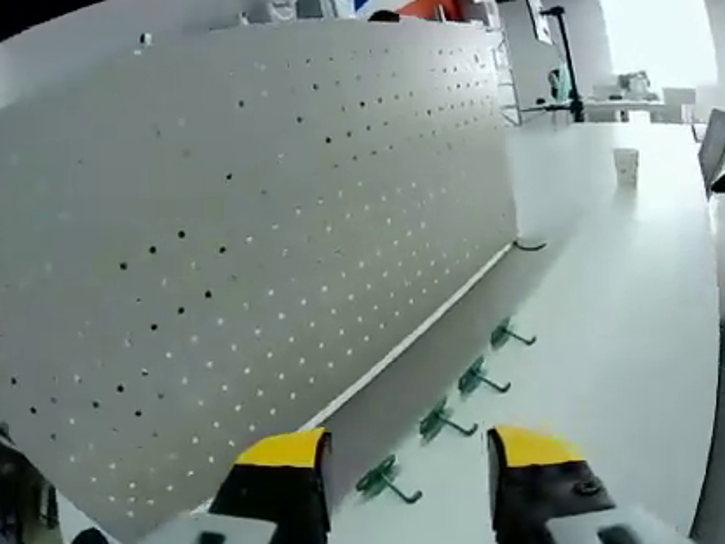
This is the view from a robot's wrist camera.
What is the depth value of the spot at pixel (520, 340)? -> Around 384 mm.
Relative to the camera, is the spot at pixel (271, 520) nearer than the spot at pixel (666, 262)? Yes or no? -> Yes.
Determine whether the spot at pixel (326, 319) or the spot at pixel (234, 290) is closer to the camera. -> The spot at pixel (234, 290).
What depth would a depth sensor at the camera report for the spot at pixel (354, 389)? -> Around 390 mm.
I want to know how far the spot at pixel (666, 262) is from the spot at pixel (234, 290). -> Around 558 mm.
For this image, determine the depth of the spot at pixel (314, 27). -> Around 283 mm.
